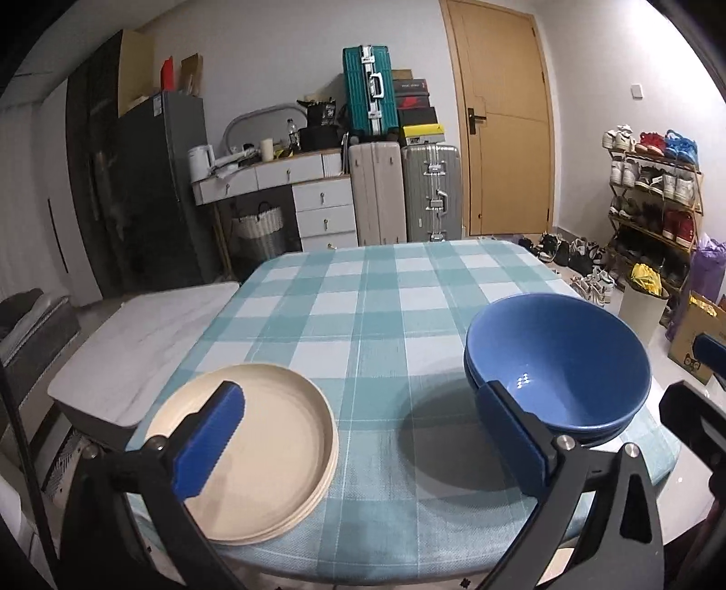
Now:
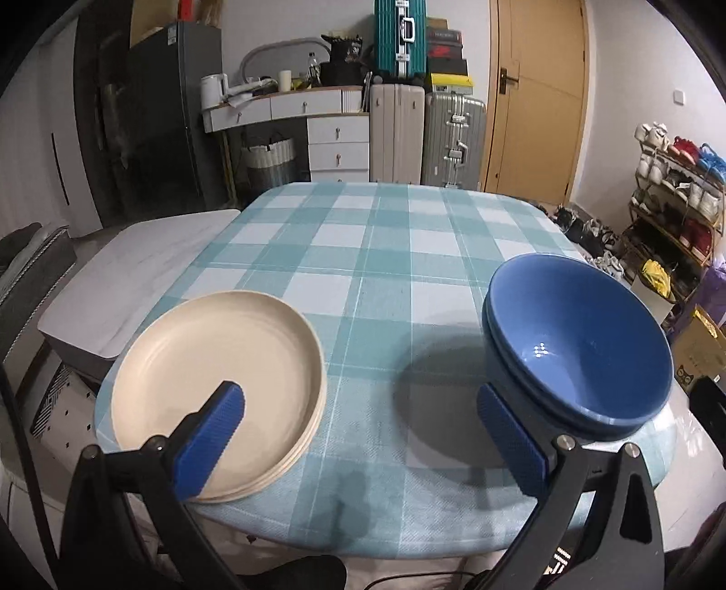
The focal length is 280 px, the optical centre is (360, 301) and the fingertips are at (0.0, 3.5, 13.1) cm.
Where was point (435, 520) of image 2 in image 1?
[448, 542]
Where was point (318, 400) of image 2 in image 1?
[332, 451]
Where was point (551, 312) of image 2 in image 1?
[531, 345]
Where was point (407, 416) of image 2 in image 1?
[412, 457]
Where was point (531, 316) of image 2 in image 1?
[511, 352]
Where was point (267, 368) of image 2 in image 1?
[283, 429]
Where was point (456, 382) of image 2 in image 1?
[454, 421]
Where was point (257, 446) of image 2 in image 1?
[283, 495]
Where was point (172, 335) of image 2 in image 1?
[192, 404]
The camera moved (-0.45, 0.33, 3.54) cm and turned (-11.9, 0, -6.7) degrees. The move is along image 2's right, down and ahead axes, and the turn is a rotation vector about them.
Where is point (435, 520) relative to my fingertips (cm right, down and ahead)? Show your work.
In image 1: (448, 542)
Lens distortion: too large to triangulate
Estimated depth ≈ 14.4 cm
Right of the camera ≈ 5.2 cm
Down from the camera ≈ 15.2 cm
From the fingertips = (right, down, depth) - fingertips = (5.2, 15.2, 14.4) - (0.0, 3.5, 13.1) = (5.2, 11.7, 1.3) cm
If I closed now, would that point be between the fingertips? no
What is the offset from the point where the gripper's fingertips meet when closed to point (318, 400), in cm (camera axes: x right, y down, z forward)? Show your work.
In image 1: (332, 451)
Lens distortion: too large to triangulate
Estimated depth ≈ 18.9 cm
Right of the camera ≈ -3.0 cm
Down from the camera ≈ 7.1 cm
From the fingertips = (right, down, depth) - fingertips = (-3.0, 7.1, 18.9) - (0.0, 3.5, 13.1) = (-3.0, 3.6, 5.8) cm
If I closed now, would that point be between the fingertips? no
